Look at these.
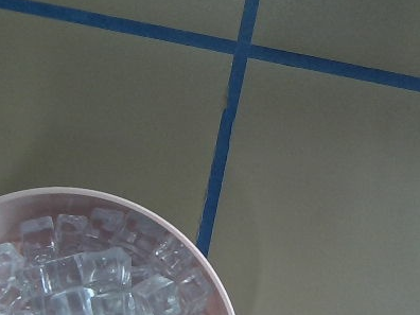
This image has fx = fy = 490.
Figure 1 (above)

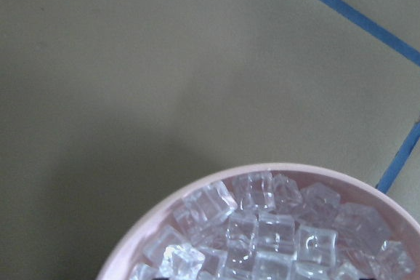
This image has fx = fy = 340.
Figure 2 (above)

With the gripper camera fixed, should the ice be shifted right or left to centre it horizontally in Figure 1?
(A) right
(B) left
A
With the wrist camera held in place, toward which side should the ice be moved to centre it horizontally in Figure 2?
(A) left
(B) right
A
